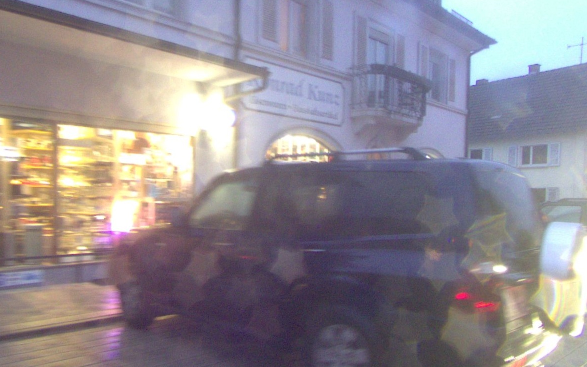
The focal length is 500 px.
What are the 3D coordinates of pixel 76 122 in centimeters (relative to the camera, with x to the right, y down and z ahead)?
(-348, -95, 762)

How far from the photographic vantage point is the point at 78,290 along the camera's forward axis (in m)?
6.73

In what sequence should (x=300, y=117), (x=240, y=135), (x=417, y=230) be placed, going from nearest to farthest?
(x=417, y=230), (x=240, y=135), (x=300, y=117)

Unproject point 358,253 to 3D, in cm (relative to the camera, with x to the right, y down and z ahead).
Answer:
(47, 50, 374)

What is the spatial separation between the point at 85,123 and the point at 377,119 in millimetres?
7994

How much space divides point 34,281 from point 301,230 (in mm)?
4992

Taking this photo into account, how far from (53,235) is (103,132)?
207cm

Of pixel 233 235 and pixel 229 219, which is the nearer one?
pixel 233 235

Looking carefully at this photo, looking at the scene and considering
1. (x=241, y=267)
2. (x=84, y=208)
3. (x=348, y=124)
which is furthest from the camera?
(x=348, y=124)

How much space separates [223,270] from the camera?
456cm

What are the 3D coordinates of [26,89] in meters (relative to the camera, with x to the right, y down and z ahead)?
(-3.94, -1.36, 6.94)

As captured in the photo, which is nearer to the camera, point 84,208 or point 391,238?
point 391,238

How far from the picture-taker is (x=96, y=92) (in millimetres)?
7826

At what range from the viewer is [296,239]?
13.1 feet

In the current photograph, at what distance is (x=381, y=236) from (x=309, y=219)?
82 centimetres

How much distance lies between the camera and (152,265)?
5.16 metres

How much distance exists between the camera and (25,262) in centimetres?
711

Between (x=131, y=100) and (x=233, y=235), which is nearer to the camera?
(x=233, y=235)

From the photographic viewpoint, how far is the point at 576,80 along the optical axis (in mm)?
33251

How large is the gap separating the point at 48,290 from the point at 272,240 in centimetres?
422

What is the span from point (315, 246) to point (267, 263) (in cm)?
47

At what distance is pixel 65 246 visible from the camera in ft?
24.5

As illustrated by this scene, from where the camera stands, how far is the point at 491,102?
36.5 metres
